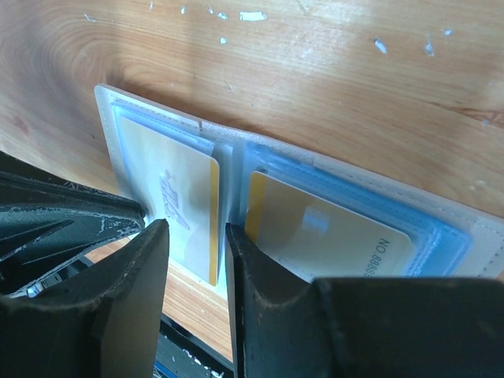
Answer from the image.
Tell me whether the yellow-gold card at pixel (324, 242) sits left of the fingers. no
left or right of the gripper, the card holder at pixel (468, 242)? right
